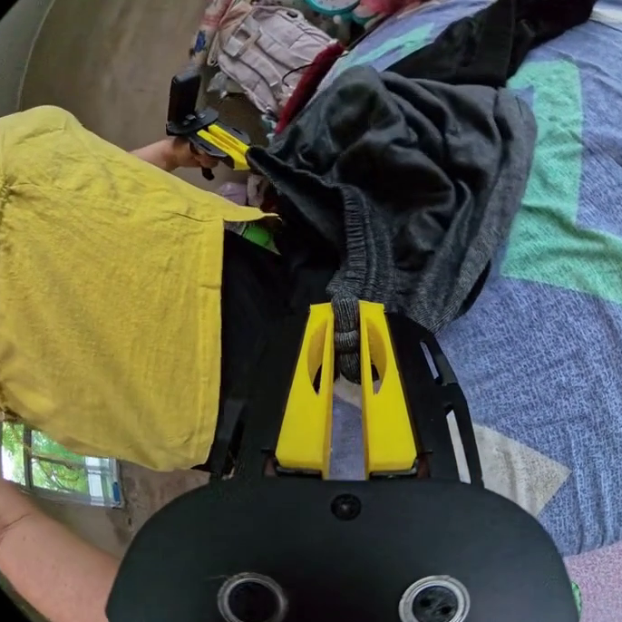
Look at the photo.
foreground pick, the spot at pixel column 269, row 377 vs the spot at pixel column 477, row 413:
The spot at pixel column 269, row 377.
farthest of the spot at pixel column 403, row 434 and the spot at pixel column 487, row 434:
The spot at pixel column 487, row 434.
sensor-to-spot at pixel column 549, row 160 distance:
12.2 cm.
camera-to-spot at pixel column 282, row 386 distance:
8.0 cm.
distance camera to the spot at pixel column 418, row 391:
7.3 cm.
